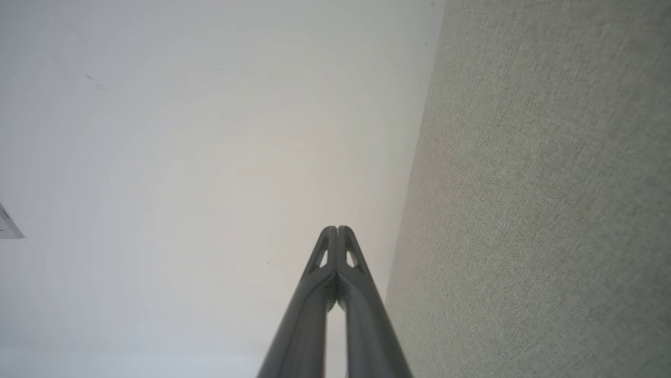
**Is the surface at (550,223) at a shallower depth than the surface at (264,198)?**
yes

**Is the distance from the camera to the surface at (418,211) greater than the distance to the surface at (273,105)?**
no

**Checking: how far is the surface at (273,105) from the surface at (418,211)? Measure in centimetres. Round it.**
38

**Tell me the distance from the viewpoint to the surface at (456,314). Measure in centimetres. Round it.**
25

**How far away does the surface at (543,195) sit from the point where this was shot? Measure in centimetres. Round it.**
15

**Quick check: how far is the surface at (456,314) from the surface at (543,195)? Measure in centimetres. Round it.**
15

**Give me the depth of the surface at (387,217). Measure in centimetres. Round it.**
71

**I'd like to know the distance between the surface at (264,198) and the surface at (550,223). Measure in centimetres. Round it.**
60

